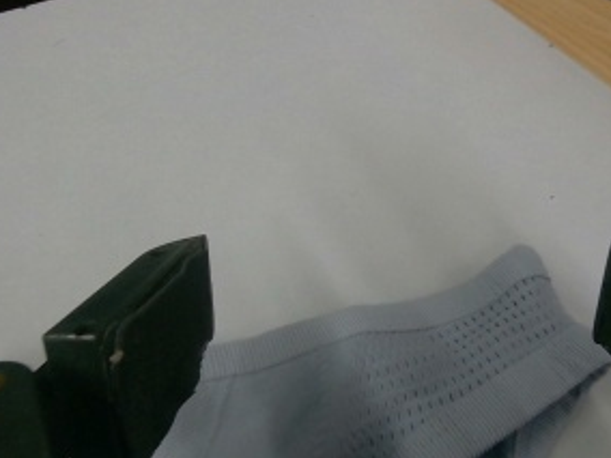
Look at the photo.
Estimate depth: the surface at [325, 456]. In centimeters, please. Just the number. 11.4
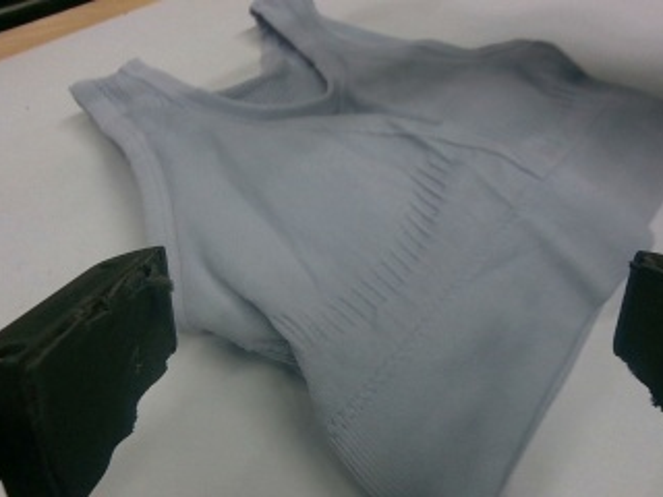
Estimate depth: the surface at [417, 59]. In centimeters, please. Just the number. 31.8
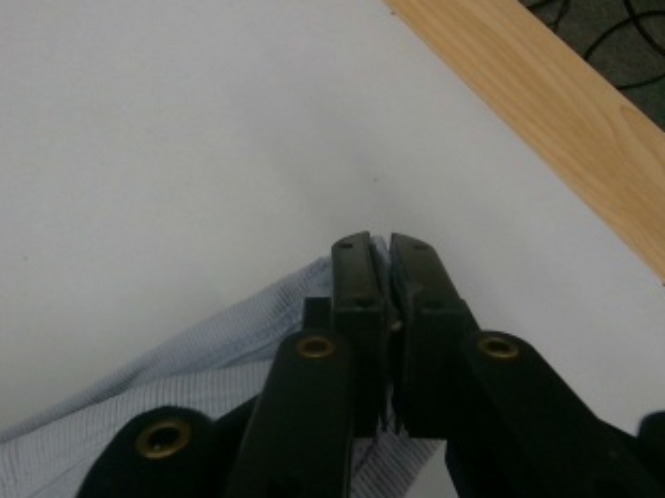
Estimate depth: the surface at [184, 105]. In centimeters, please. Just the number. 23.0
